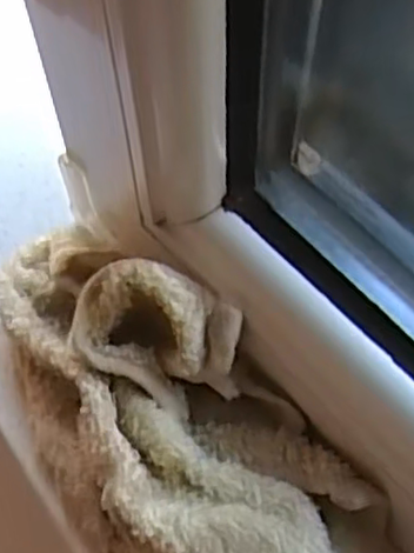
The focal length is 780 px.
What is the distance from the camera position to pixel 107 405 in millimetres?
255

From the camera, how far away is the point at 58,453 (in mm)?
274

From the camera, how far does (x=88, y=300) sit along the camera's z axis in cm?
26.1

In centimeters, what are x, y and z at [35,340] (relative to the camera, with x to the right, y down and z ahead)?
(-5.9, 2.2, 27.2)

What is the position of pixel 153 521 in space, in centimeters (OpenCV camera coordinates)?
(-1.6, 7.4, 23.8)

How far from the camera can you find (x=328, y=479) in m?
0.240

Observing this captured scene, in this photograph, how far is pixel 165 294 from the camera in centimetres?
24.7

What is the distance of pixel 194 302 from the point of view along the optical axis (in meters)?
0.250

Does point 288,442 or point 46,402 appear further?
point 46,402

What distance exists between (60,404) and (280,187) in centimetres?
11.0

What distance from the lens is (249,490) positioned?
0.244 m

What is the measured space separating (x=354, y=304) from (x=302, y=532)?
0.227 feet

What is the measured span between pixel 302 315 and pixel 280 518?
0.061m

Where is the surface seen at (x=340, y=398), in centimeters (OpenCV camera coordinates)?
(4.1, 3.7, 24.0)

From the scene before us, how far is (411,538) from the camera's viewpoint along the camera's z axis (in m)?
0.247

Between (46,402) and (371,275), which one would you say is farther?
(46,402)

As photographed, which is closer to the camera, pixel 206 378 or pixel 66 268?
pixel 206 378

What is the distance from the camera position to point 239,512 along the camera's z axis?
0.240 m

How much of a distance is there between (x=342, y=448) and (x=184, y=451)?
5.0cm

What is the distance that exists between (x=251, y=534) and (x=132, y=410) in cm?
5.5

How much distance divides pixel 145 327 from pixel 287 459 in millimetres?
67
